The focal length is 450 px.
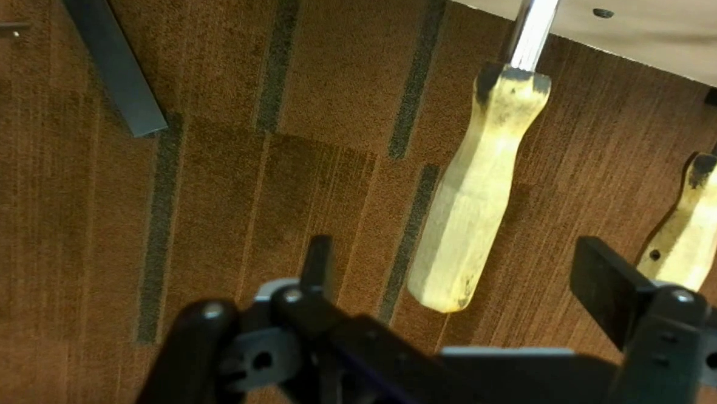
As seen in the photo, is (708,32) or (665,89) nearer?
(708,32)

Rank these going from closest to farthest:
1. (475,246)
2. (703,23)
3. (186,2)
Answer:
(475,246) < (703,23) < (186,2)

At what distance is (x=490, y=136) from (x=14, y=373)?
1.297 metres

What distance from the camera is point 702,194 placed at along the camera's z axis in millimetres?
245

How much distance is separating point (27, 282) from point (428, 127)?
3.126ft

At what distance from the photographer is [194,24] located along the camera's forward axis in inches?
34.40

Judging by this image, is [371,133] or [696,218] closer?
[696,218]

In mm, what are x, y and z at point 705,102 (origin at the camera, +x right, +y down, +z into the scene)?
(868, -250, 1097)

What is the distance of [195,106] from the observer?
0.925m

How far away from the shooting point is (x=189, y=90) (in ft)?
2.998

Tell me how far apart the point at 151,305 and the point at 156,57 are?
564mm

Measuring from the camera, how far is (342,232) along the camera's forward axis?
3.475 ft

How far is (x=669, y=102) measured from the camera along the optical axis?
1075 mm

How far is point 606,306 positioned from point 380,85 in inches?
34.32

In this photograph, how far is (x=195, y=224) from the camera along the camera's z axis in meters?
1.008

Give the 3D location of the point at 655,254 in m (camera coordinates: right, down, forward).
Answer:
(0.180, 0.032, 0.266)

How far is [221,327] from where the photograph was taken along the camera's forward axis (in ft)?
0.332

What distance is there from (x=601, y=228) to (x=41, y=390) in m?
1.456

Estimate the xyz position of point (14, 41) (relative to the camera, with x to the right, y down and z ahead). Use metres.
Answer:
(-0.637, -0.297, 0.840)

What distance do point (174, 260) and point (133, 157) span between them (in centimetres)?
24.8

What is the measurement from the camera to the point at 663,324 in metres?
0.094

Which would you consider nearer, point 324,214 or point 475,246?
point 475,246

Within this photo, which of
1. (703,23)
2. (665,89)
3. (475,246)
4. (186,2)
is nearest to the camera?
(475,246)
